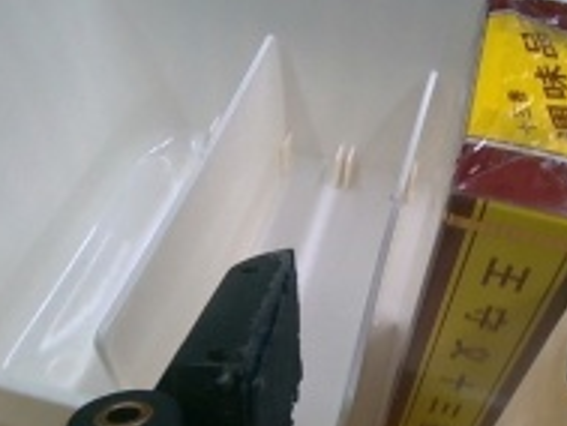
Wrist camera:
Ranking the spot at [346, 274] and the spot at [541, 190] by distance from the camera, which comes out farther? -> the spot at [346, 274]
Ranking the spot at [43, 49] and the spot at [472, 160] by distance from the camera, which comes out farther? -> the spot at [43, 49]
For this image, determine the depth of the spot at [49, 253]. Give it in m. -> 0.225 meters
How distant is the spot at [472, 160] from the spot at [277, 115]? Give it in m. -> 0.148 meters
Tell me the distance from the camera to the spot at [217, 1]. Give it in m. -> 0.227 meters
